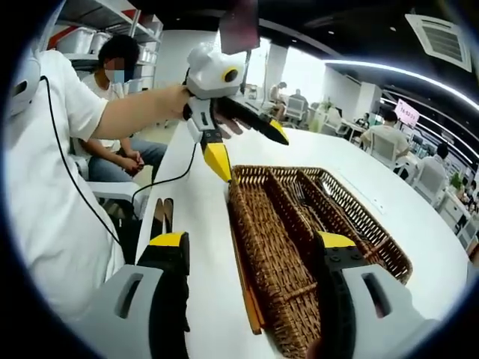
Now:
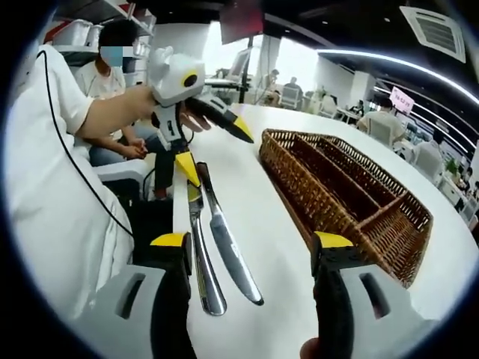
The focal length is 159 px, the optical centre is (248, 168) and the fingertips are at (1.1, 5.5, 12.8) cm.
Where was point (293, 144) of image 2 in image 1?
[267, 180]
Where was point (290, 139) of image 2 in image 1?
[264, 174]
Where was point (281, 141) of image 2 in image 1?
[253, 177]
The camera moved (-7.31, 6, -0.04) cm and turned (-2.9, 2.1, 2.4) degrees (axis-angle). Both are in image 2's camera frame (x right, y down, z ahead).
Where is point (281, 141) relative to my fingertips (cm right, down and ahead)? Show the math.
Same point in image 1: (253, 177)
Lens distortion: small
Without the rotation = (253, 177) rotated by (2.9, -2.1, -2.4) degrees = (247, 169)
Parallax in x = 247 - 281 = -34 px
Pixels from centre = 247 - 248 = -1 px
Depth = (focal length * move right - pixels from centre * move ahead) / parallax = (159 * (-7.31) - (-1) * (-0.04)) / (-34) = (-1162.29 - 0.04) / (-34) = -1162.33 / (-34) = 34.2 cm
Right of the camera ~ 7.2 cm
Down from the camera ~ -5.9 cm
Offset = (right, down, depth) - fingertips = (7.2, -5.9, 34.2) - (1.1, 5.5, 12.8) = (6.1, -11.4, 21.4) cm
Between the fingers? no
